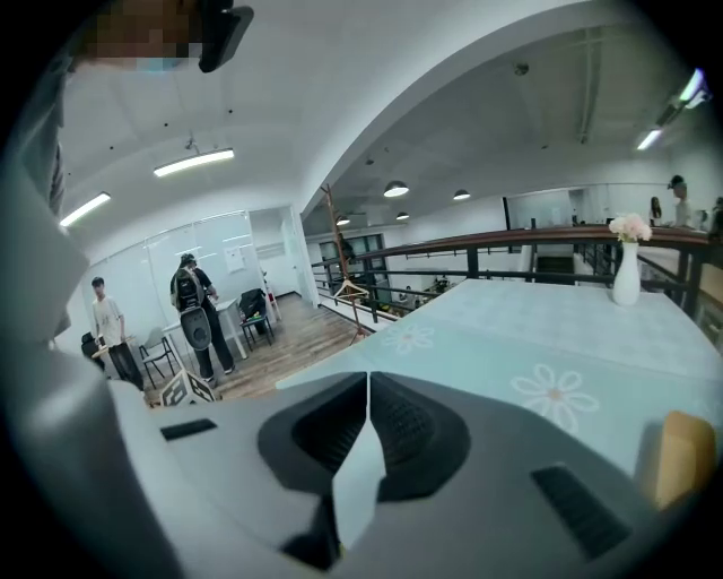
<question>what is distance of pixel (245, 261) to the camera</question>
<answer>approximately 286.0 cm</answer>
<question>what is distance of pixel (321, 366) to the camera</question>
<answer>approximately 41.7 cm</answer>
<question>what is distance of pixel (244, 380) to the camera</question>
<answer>approximately 153.5 cm</answer>
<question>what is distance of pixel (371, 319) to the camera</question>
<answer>approximately 230.9 cm</answer>
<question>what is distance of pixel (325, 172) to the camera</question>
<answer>approximately 204.7 cm</answer>
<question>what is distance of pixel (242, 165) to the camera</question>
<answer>approximately 245.4 cm</answer>
